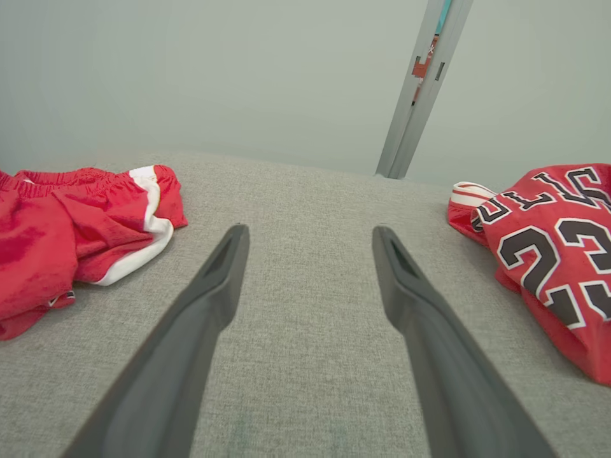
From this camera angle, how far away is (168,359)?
0.063 meters

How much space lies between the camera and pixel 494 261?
29.6 cm

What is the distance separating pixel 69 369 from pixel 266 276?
12.9 cm

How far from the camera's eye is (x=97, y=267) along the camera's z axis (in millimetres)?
197

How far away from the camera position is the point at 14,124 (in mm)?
673

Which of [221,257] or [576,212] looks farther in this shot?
[576,212]

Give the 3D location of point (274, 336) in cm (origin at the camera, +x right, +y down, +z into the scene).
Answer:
(-2.0, 6.8, 19.9)

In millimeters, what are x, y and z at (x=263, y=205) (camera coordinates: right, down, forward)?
(-43, -24, 313)

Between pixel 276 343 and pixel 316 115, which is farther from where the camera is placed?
pixel 316 115

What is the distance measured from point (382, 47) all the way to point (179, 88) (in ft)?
1.379

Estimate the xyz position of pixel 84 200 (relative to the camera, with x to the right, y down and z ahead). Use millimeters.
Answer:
(-164, -22, 225)

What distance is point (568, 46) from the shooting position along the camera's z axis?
1.920ft

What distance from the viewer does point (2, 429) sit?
0.139 m

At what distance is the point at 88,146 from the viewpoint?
0.704m

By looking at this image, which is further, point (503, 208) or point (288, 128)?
point (288, 128)

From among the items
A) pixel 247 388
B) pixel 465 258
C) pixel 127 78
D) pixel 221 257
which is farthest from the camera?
pixel 127 78

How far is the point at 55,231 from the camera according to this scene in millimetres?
186

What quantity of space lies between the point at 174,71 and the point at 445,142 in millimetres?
604

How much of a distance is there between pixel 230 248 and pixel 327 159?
660 millimetres

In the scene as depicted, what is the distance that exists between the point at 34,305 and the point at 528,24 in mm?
824

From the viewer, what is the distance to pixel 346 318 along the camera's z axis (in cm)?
21.7

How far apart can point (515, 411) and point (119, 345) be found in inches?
7.69

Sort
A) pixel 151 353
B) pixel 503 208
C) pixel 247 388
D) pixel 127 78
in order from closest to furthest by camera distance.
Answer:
pixel 151 353
pixel 247 388
pixel 503 208
pixel 127 78
